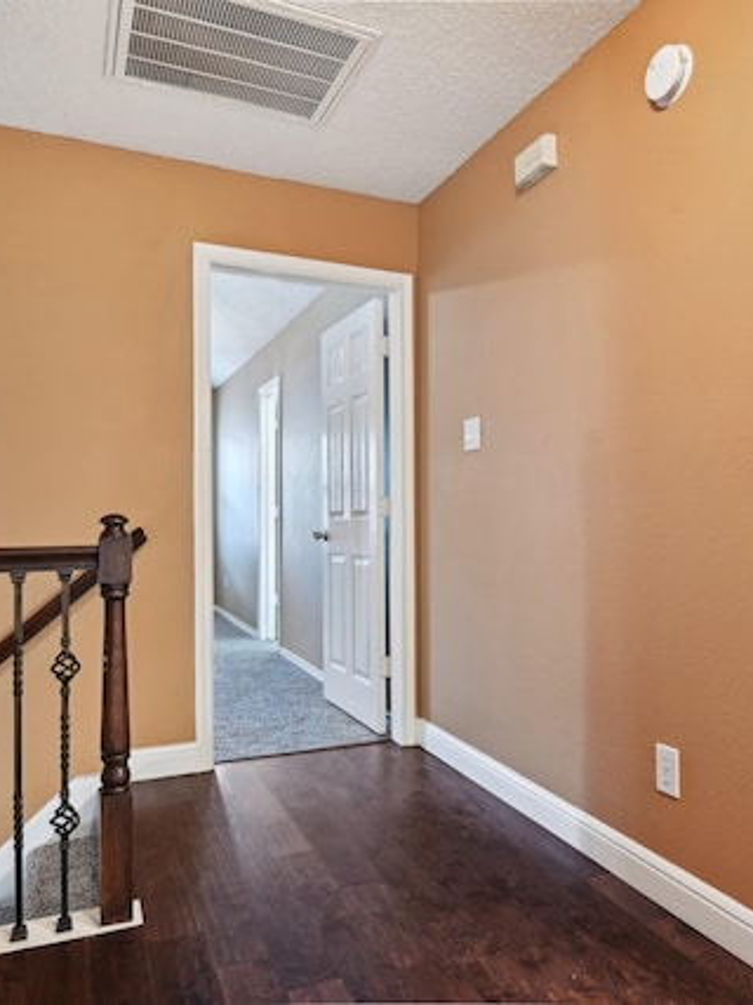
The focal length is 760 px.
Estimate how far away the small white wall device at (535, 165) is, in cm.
248.0
